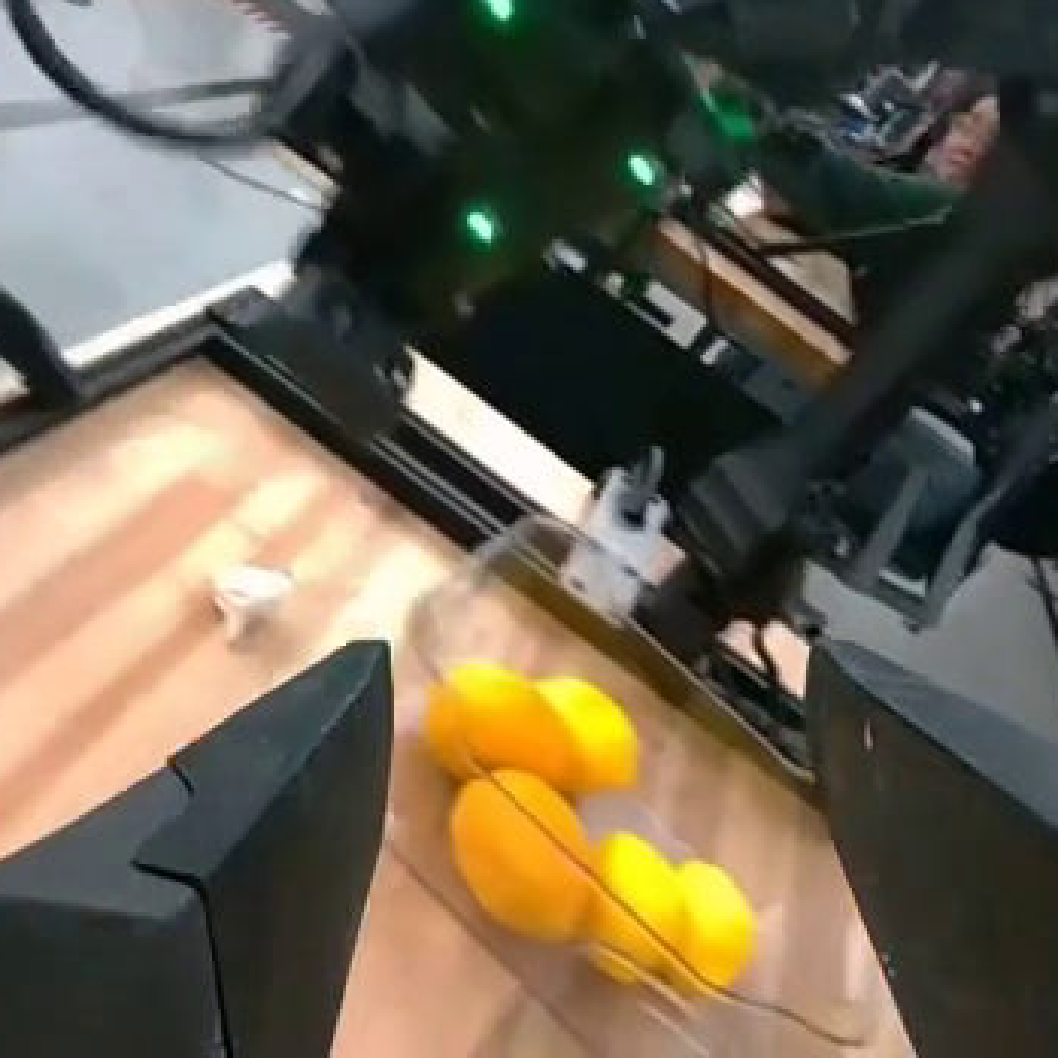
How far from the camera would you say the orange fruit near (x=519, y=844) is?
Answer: 43.7 cm.
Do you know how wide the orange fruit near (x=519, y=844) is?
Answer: 5.9 cm.
